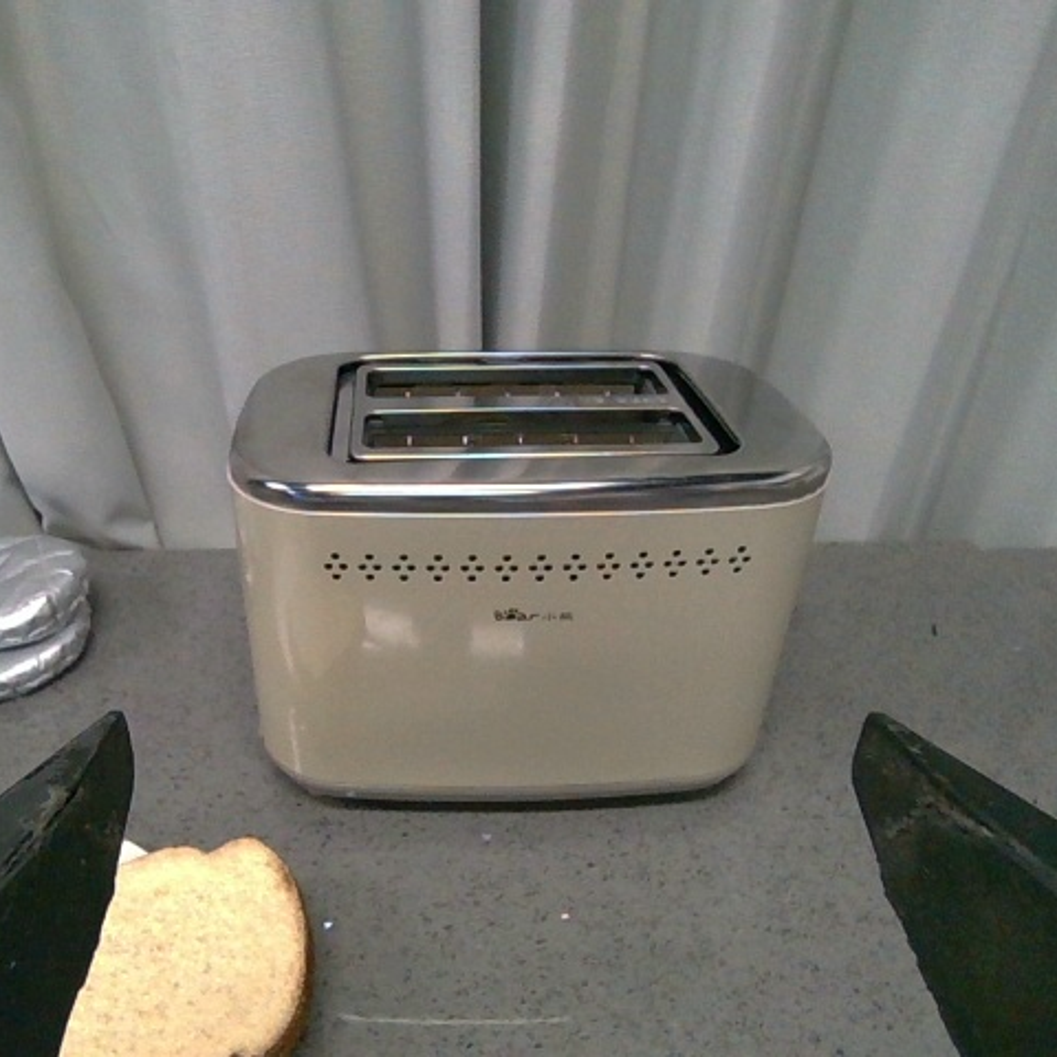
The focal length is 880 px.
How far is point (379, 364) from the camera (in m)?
0.43
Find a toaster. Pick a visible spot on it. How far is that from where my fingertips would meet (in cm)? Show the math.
Where the fingertips would meet: pixel (473, 735), depth ≈ 10.0 cm
Toaster: pixel (522, 562), depth ≈ 34.4 cm
Forward = object depth - fingertip depth = 34.4 - 10.0 = 24.4 cm
Right of the fingertips ≈ 3.9 cm
Down from the fingertips ≈ -1.3 cm
Straight-line distance = sqrt(forward^2 + right^2 + down^2) = sqrt(24.4^2 + 3.9^2 + (-1.3)^2) = 24.7 cm
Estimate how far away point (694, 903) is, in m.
0.39
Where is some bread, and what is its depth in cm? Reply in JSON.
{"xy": [199, 970], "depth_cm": 32.3}
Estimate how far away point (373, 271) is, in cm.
55.9
